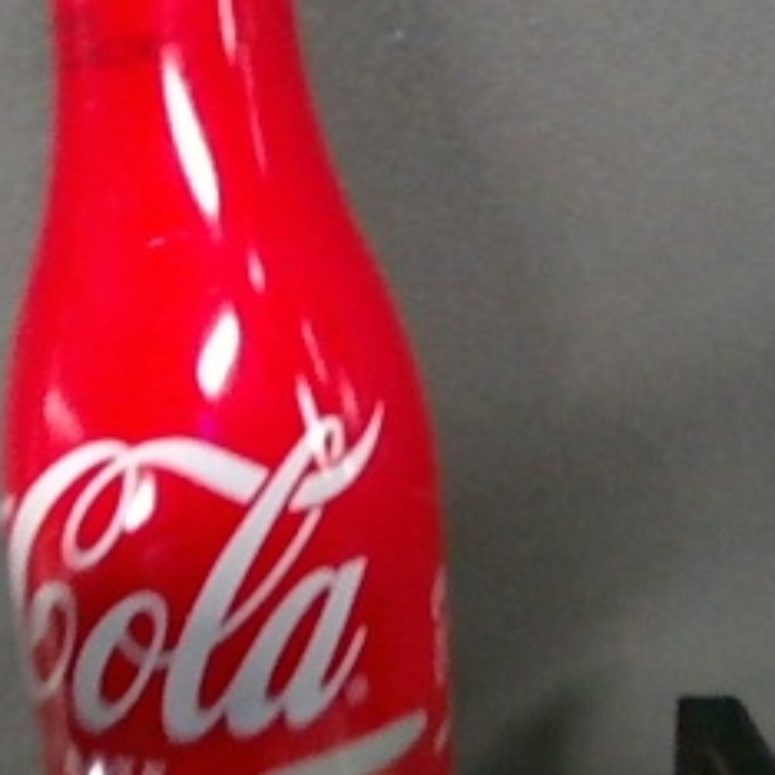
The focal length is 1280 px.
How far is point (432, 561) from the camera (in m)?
0.146
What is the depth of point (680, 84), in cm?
17.2
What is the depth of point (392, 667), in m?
0.139
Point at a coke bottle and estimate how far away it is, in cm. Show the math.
Position in the image: (233, 584)
Endpoints: (4, 439), (424, 406)
Span in the image = √((424 - 4)² + (439 - 406)²) = 421 px
Actual span ≈ 4.6 cm
Depth = focal length · actual span / span in the image = 1280 · 4.6 / 421 = 14.0 cm
